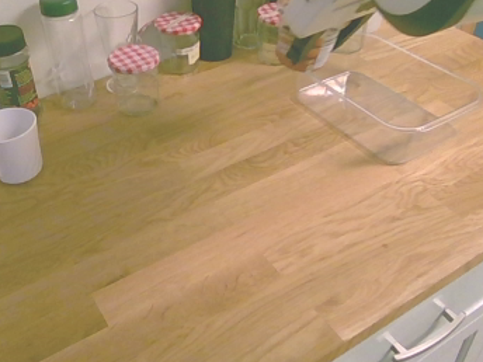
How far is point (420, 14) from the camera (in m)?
0.420
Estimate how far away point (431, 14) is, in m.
0.416
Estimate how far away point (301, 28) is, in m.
0.592
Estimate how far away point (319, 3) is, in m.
0.563
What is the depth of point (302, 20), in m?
0.586
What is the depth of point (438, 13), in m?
0.412
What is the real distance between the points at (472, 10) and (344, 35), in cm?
29.8
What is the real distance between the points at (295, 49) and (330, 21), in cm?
10.0
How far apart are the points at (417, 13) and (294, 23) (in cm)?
18.9
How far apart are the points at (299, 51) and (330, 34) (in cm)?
6.9
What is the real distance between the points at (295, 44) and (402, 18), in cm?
27.0
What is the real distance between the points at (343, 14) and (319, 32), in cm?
4.3
